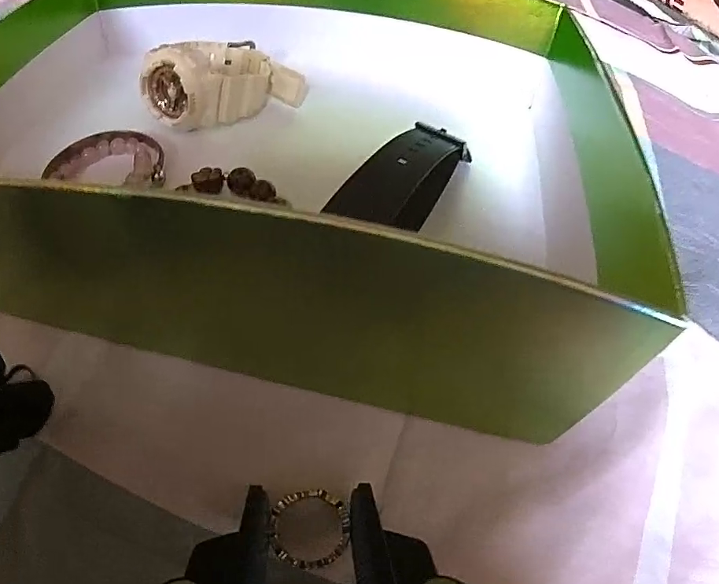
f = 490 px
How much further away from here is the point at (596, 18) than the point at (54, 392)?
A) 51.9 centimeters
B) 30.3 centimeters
B
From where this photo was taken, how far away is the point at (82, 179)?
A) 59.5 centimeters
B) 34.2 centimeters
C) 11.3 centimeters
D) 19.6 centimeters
D
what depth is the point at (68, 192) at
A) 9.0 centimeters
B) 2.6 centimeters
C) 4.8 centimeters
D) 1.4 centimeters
A
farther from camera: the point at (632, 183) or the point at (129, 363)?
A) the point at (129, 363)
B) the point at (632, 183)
A
